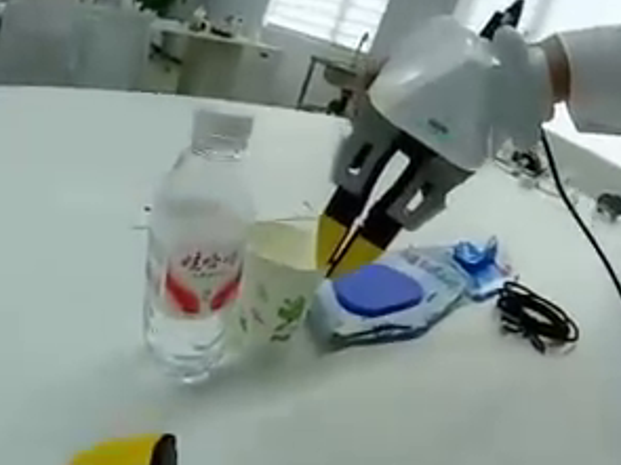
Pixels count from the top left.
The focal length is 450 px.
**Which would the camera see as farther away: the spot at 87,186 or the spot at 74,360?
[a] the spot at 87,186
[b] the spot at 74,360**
[a] the spot at 87,186

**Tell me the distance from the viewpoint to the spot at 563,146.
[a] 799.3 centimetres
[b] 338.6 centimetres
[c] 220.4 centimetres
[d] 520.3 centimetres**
[c] 220.4 centimetres

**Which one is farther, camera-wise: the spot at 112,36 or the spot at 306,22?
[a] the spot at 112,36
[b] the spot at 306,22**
[b] the spot at 306,22

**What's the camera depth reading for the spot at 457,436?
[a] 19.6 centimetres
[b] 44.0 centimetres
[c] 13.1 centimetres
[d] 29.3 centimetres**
[d] 29.3 centimetres

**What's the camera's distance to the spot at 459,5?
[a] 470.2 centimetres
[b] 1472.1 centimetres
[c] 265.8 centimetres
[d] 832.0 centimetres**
[c] 265.8 centimetres

